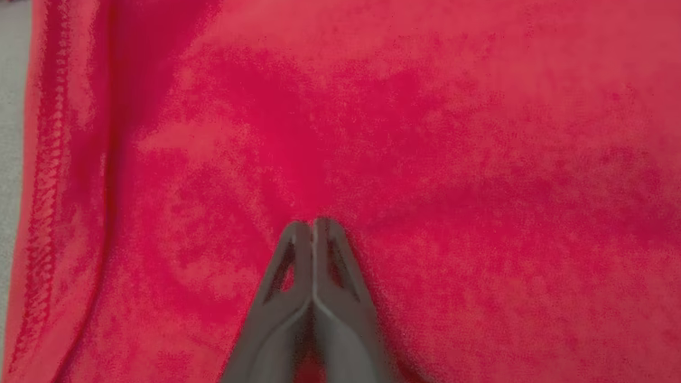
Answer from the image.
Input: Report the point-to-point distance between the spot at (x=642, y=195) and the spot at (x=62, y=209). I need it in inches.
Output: 5.9
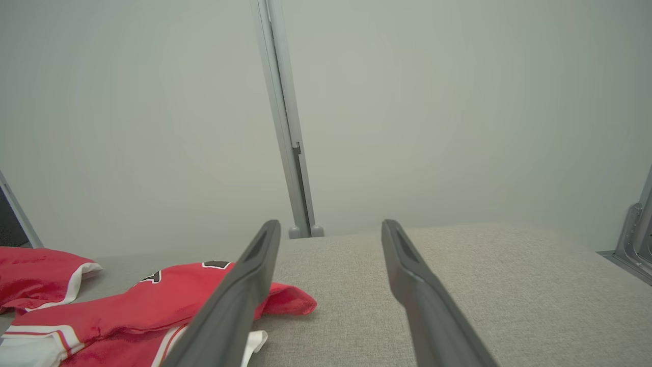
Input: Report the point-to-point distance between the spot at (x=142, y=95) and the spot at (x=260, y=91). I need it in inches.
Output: 13.2
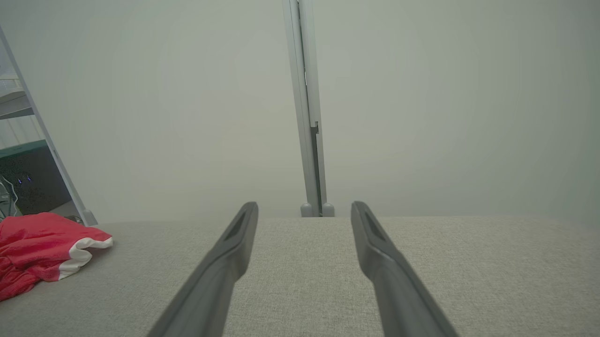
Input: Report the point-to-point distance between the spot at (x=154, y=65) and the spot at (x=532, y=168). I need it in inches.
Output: 43.4
